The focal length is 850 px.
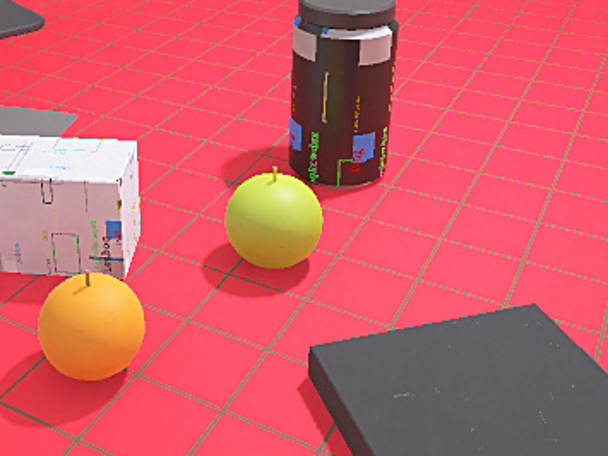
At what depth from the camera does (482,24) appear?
1035 millimetres

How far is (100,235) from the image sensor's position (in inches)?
21.38

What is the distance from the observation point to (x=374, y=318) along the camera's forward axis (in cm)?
54.7

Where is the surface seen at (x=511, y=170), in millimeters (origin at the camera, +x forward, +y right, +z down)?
(720, 167, -48)

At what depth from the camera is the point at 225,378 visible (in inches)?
19.36

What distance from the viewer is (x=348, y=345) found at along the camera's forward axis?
489 mm

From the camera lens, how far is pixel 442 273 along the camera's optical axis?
1.941 ft

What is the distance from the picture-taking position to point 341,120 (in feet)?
2.107

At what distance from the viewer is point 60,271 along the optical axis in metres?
0.559

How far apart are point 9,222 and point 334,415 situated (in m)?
0.241

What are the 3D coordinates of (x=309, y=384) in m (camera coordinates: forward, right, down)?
(0.493, 0.002, 0.086)

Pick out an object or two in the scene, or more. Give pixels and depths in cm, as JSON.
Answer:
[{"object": "box", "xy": [45, 204], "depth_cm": 53.1}]
